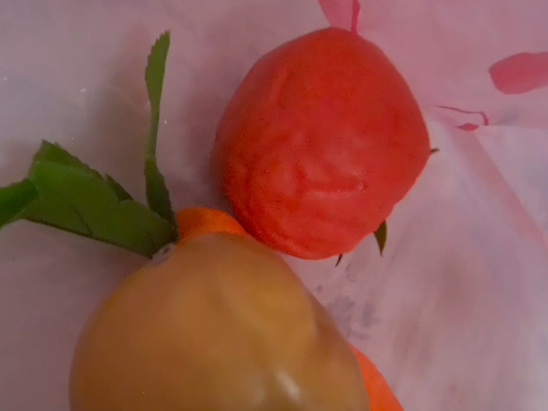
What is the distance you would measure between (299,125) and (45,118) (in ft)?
0.28

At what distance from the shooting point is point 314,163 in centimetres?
14.1

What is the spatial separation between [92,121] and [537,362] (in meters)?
0.27

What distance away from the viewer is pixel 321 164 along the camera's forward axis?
5.56 inches

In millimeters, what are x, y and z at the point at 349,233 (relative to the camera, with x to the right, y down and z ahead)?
(23, 8, 154)

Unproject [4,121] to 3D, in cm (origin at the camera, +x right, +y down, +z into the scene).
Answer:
(-9.0, -2.6, 14.7)

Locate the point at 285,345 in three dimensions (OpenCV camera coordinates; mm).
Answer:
(1, 24, 89)

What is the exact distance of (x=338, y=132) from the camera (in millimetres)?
140

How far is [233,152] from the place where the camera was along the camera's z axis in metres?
0.15

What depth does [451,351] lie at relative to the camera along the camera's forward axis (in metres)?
0.25

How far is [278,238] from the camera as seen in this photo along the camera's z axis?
0.16 metres

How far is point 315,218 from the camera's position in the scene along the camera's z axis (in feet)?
0.48

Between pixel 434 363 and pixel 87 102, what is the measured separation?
19.3 cm

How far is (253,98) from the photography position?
14.9cm

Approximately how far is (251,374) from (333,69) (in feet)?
0.30

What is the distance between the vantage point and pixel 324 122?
0.14 m

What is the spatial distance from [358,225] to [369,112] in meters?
0.03
